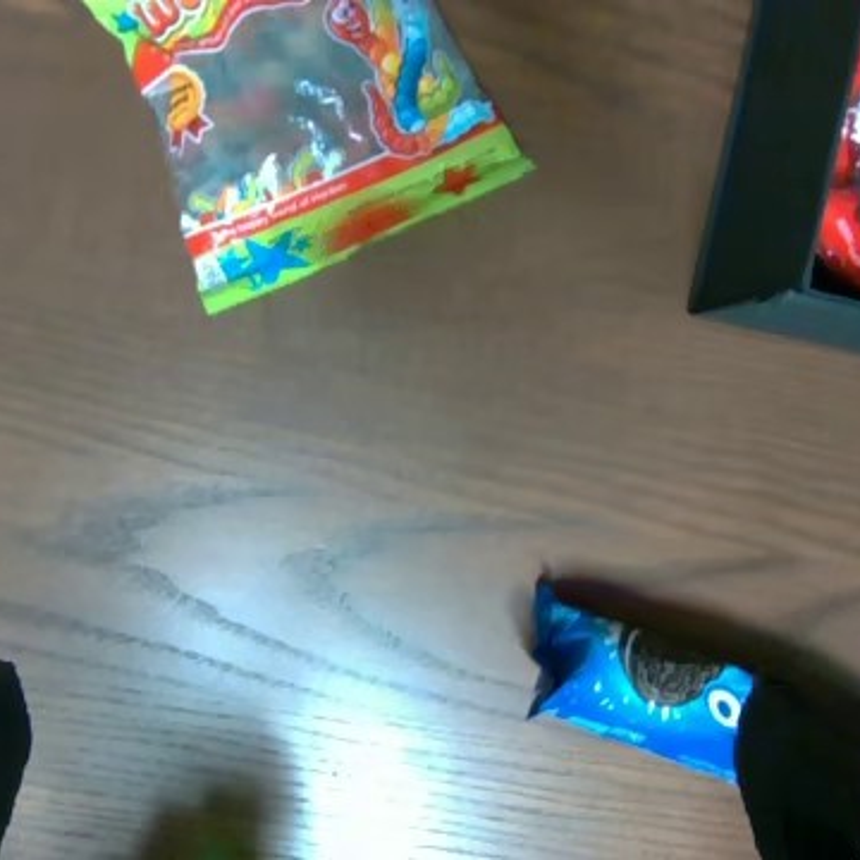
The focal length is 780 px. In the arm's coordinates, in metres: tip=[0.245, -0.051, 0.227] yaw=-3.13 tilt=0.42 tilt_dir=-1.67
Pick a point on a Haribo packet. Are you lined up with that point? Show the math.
Haribo packet: at (335, 132)
Where the gripper would land: (343, 489)
Gap right in the image ≈ -0.005 m
Gap up in the image ≈ 0.140 m
Image right, in the arm's axes = (cos(yaw), sin(yaw)) = (cos(-3.13), sin(-3.13)) = (-1.000, -0.012)
Image up, in the arm's axes = (-sin(yaw), cos(yaw)) = (0.012, -1.000)
Move = gap right · image right + gap up · image up = -0.005 · (-1.000, -0.012) + 0.140 · (0.012, -1.000) = (0.007, -0.140) m
Target = tip + move = (0.245, -0.051) + (0.007, -0.140) = (0.252, -0.191) m
Distance to move = √(0.007² + (-0.140)²) = 0.140 m
Lined up (within 0.02 m)? 0.140 ≥ 0.02, so no
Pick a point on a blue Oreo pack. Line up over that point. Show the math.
Blue Oreo pack: at (627, 689)
Where the gripper would land: (343, 489)
Gap right in the image ≈ 0.110 m
Gap up in the image ≈ -0.071 m
Image right, in the arm's axes = (cos(yaw), sin(yaw)) = (cos(-3.13), sin(-3.13)) = (-1.000, -0.012)
Image up, in the arm's axes = (-sin(yaw), cos(yaw)) = (0.012, -1.000)
Move = gap right · image right + gap up · image up = 0.110 · (-1.000, -0.012) + (-0.071) · (0.012, -1.000) = (-0.111, 0.070) m
Target = tip + move = (0.245, -0.051) + (-0.111, 0.070) = (0.134, 0.019) m
Distance to move = √((-0.111)² + 0.070²) = 0.131 m
Lined up to begin with (within 0.02 m)? 0.131 ≥ 0.02, so no
